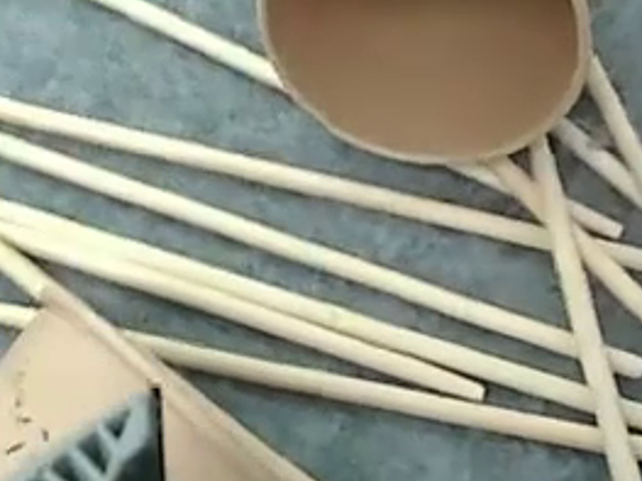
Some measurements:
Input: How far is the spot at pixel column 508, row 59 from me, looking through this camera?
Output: 276 mm
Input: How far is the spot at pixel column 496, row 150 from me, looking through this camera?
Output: 256 mm
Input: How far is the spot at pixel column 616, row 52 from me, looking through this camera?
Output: 302 mm
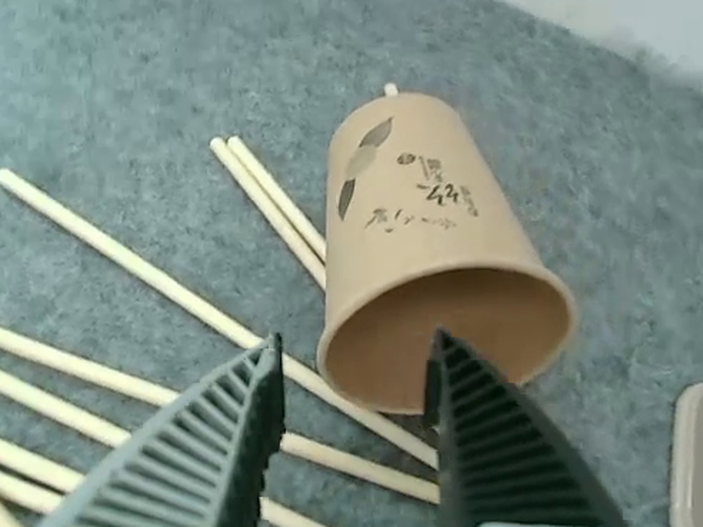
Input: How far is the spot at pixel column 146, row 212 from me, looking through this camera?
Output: 229 mm
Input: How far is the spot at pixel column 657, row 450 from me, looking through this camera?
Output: 234 mm
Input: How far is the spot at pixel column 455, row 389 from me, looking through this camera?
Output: 113 mm
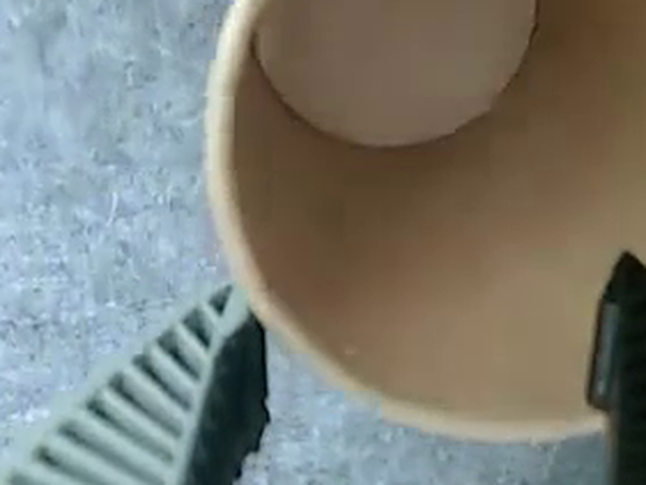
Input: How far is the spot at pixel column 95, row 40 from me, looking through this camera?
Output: 188 mm
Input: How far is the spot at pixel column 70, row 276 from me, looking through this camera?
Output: 213 mm
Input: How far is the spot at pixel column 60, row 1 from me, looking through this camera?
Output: 185 mm
